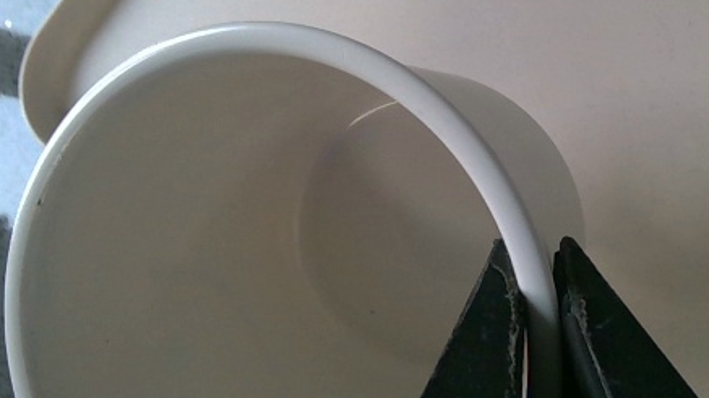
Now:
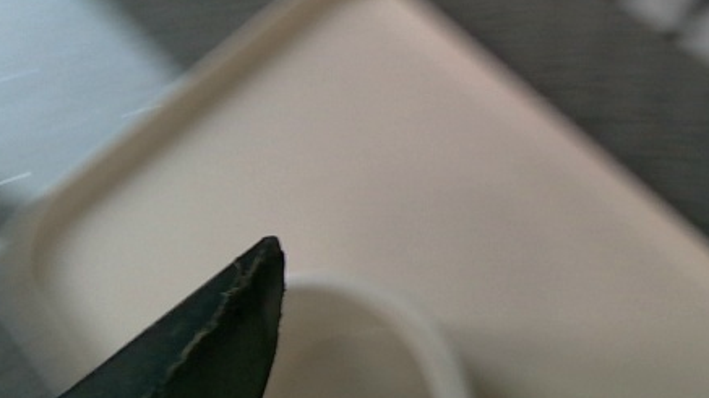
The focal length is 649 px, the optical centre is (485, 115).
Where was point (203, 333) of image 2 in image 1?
on the gripper
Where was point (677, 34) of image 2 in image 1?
out of view
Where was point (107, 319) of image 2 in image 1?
hidden
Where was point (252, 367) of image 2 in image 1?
on the gripper
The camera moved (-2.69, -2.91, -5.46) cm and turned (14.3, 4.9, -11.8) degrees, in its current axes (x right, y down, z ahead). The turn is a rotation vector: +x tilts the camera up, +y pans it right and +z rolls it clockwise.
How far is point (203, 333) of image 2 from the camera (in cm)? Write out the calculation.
In image 1: it moves with the camera, so can't triangulate
Estimated depth ≈ 7.5 cm
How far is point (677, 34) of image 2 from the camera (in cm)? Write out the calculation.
In image 1: out of view, so can't triangulate
Estimated depth ≈ 32.0 cm
